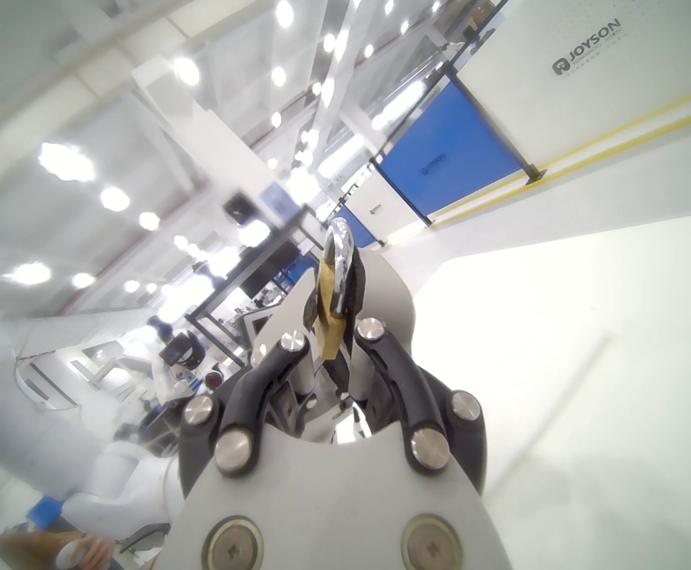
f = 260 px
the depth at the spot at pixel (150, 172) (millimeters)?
3048

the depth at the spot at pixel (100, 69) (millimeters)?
1618

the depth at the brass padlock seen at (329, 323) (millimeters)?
111

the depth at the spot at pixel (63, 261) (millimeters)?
2946

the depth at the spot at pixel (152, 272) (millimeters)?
4539

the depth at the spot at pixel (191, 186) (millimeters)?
3789

